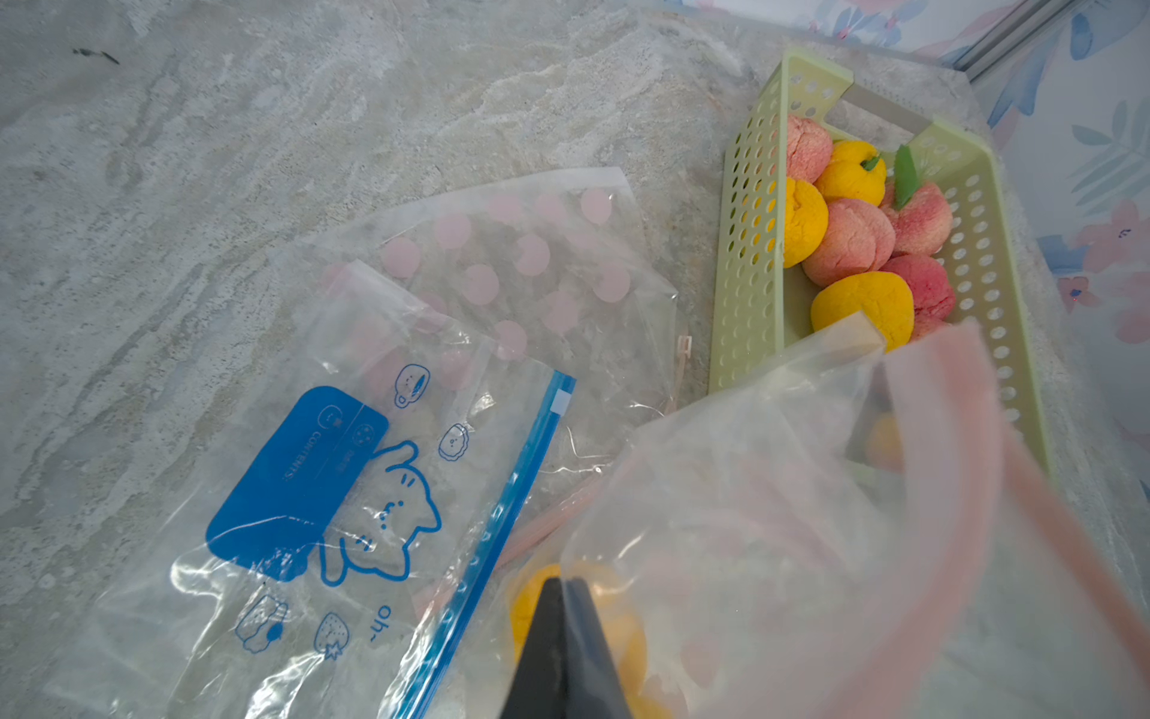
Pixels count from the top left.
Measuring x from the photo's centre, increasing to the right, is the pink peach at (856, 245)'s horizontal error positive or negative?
positive

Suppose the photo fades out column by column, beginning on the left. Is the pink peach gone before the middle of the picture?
no

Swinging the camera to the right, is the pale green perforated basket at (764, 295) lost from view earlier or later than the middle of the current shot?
later

